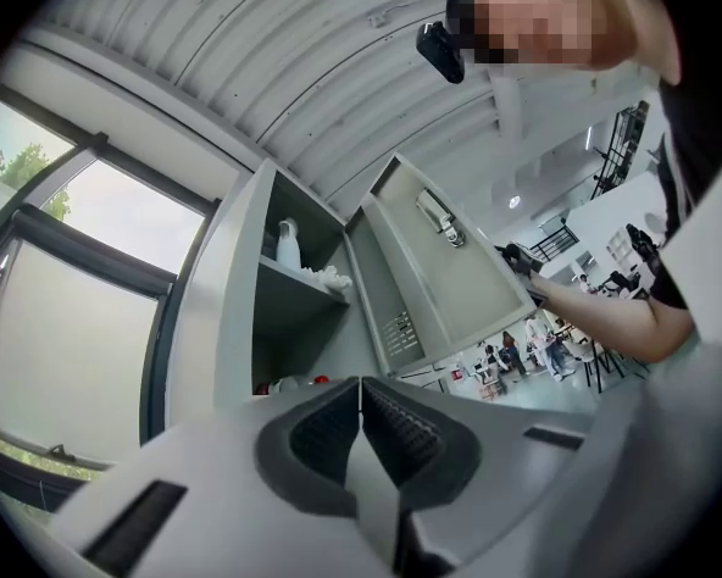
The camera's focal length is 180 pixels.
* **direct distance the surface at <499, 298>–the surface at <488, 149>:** 214.4 centimeters
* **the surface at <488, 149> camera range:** 138.3 centimeters
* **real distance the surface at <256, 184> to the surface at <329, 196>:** 143.2 centimeters
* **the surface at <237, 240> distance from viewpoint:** 17.9 centimeters
